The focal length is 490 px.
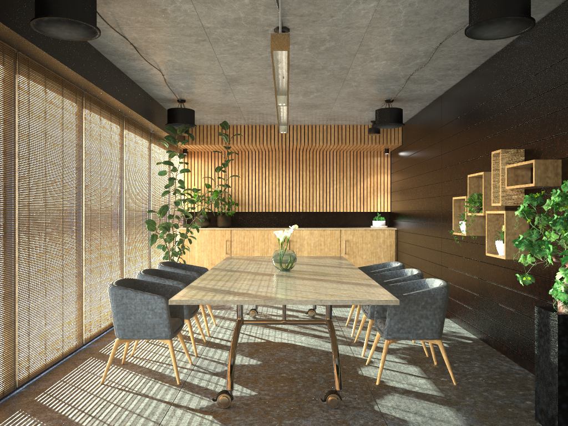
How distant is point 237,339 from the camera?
4.32 meters

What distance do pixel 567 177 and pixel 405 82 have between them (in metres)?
3.29

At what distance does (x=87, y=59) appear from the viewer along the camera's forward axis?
5.40 m

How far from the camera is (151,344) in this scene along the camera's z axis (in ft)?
19.8

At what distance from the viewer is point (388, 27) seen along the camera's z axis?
4.99 metres

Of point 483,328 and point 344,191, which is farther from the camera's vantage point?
point 344,191

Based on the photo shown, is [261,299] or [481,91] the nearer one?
[261,299]

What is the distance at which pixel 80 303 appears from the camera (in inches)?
228

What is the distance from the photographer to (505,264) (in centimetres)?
553

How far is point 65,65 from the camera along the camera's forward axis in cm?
485

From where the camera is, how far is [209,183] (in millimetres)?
11643

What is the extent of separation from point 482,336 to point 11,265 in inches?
210

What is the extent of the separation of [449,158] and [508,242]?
106 inches

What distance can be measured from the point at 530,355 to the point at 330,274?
85.6 inches

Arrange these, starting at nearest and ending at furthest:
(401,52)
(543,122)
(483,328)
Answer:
(543,122)
(401,52)
(483,328)

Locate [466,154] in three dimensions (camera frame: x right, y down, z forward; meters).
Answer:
(2.50, -0.80, 6.74)

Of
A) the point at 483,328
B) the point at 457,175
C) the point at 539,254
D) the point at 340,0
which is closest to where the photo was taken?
the point at 539,254

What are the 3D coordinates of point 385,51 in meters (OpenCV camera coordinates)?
(1.18, -1.88, 5.72)

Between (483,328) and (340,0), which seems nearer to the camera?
(340,0)

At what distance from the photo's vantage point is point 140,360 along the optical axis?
17.7ft

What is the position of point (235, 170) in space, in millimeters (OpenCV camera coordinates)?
(-1168, -1034, 11836)

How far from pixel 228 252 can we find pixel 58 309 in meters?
5.92

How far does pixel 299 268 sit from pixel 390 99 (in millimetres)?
3620
